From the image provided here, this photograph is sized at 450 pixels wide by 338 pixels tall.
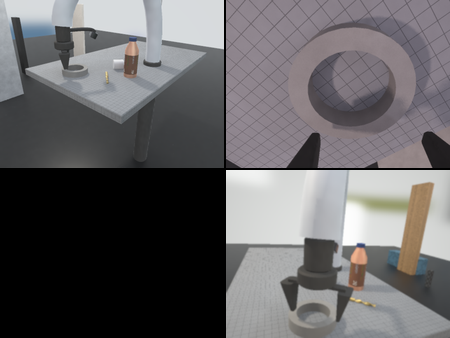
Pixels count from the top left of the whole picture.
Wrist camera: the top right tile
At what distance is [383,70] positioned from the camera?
6.27 inches

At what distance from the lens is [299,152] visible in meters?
0.12

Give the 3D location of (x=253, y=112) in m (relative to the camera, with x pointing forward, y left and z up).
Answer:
(0.188, 0.093, -0.032)

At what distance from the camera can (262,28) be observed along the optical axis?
145mm

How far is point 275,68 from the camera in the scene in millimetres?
162

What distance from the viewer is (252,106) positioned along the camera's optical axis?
0.18 m

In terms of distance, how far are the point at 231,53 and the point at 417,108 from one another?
0.19 meters

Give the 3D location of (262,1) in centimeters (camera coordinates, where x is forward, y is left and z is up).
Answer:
(13.5, 6.0, 6.5)

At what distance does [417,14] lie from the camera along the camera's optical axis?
5.31 inches

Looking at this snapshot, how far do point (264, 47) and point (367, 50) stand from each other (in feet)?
0.30

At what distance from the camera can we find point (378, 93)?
0.562 feet

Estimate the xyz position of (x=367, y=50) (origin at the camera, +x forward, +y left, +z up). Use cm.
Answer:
(12.6, -2.2, 2.5)

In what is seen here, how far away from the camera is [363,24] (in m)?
0.13

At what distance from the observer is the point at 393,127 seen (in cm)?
19.2
